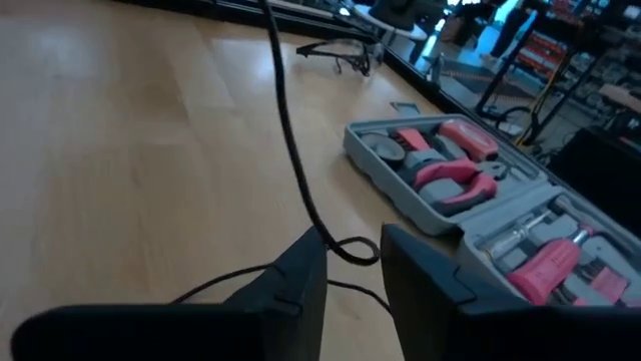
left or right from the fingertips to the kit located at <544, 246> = right
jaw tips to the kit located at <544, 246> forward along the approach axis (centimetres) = 12.0
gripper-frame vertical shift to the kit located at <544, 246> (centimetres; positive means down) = 7.7
